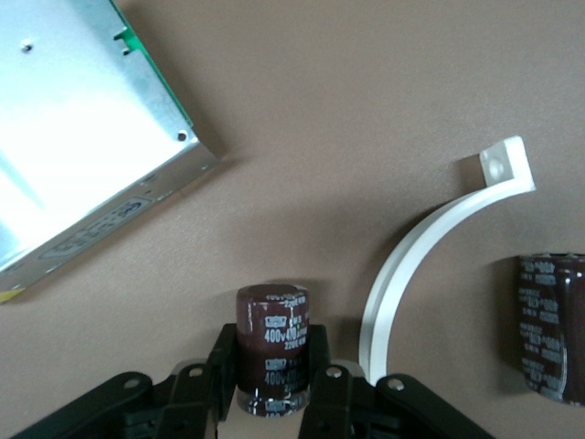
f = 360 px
(1) Is the small brown cylindrical electrolytic capacitor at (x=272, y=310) too wide to go between the gripper's fingers at their full opening of 1.4 centimetres?
A) No
B) Yes
Solution: B
(2) To reach the white curved bracket, does the small brown cylindrical electrolytic capacitor need to go left or right, judging by the image?
A) right
B) left
Solution: A
(3) In screen terms, is the small brown cylindrical electrolytic capacitor up or down from the white curved bracket?
A) up
B) down
Solution: B
